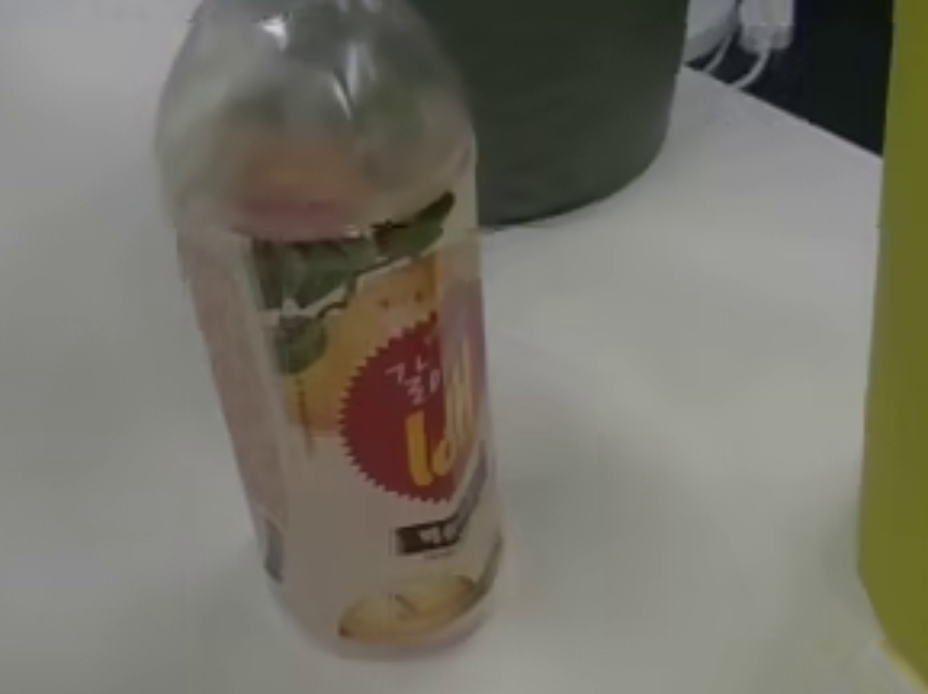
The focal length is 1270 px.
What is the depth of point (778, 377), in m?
0.403
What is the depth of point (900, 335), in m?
0.278
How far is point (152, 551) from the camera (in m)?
0.388
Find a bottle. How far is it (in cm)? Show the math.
Position in the image: (332, 342)
Edges: (179, 246), (478, 203)
Apparent size = sqrt((478 - 179)^2 + (246 - 203)^2) = 302 px
Physical size ≈ 6.3 cm
Distance = focal length * physical size / apparent size = 1270 * 6.3 / 302 = 26.5 cm
